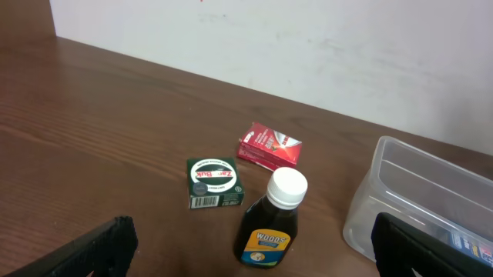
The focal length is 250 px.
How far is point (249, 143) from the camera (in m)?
0.361
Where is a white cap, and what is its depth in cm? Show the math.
Pixel: (288, 184)
Edges: (277, 207), (295, 170)
Size in the image = √((295 − 277)² + (207 − 170)²) = 41 px
Real size ≈ 3.4 cm
Depth = focal length × real size ÷ size in the image = 250 × 3.4 ÷ 41 = 20.7 cm
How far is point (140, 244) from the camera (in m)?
0.243
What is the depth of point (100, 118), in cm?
38.8
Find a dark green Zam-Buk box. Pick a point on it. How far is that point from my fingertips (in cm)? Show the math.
Where the fingertips would meet: at (245, 227), depth ≈ 9.5 cm
Dark green Zam-Buk box: at (216, 191), depth ≈ 28.6 cm
Ahead = object depth − fingertip depth = 28.6 − 9.5 = 19.1 cm
Right of the fingertips ≈ -3.5 cm
Down from the fingertips ≈ 2.6 cm
Straight-line distance = √(ahead² + right² + down²) = √(19.1² + (-3.5)² + 2.6²) = 19.6 cm
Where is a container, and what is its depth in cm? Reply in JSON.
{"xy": [417, 188], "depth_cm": 31.1}
